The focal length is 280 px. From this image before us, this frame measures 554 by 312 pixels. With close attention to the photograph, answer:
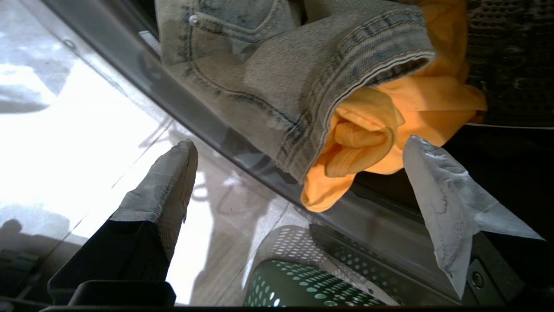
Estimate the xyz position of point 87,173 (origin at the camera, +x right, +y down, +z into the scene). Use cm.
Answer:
(-34.8, 3.0, 50.4)

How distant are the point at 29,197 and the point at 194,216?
0.283 meters

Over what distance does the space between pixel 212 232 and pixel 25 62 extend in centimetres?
45.4

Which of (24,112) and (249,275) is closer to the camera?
(24,112)

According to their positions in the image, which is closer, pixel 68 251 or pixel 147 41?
pixel 147 41

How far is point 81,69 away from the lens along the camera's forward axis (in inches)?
19.49

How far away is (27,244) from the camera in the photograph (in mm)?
480

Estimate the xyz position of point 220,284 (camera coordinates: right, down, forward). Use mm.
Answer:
(-133, 290, 634)

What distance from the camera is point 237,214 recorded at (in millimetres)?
627

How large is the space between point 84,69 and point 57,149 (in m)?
0.150

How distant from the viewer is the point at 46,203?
48.4 centimetres

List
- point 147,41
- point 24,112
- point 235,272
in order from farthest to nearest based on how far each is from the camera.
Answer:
point 235,272 → point 24,112 → point 147,41

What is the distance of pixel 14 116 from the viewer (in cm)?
46.5

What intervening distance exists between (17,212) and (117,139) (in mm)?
198

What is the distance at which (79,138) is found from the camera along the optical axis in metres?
0.498

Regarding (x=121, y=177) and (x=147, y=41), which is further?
(x=121, y=177)

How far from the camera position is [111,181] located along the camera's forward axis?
0.519 meters

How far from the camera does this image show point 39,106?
0.475 meters

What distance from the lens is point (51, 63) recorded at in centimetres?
47.8

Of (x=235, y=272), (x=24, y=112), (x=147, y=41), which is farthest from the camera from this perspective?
(x=235, y=272)

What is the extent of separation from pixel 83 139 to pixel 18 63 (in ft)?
0.505

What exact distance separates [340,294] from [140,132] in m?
0.470

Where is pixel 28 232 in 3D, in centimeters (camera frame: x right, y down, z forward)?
(-43.3, 13.0, 47.9)
